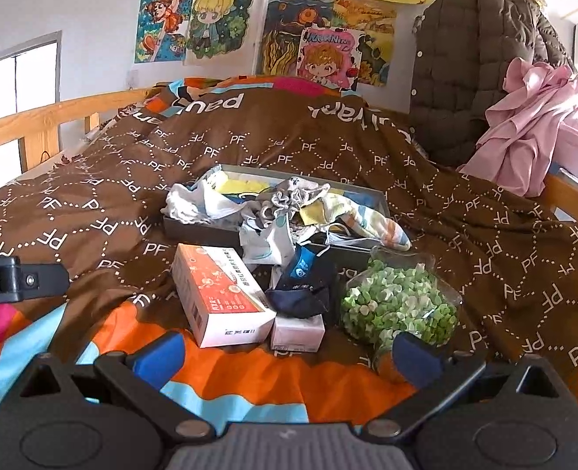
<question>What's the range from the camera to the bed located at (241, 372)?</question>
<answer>28.2 cm</answer>
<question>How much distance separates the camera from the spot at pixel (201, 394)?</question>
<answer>24.8 cm</answer>
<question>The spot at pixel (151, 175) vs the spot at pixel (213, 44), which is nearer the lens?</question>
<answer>the spot at pixel (151, 175)</answer>
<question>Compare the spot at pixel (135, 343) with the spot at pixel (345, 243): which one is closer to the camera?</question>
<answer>the spot at pixel (135, 343)</answer>
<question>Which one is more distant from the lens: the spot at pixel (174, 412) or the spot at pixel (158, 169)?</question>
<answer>the spot at pixel (158, 169)</answer>
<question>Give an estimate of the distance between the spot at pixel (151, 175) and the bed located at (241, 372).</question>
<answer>45.6 cm</answer>
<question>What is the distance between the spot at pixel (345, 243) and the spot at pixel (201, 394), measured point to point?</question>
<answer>27.7 cm</answer>
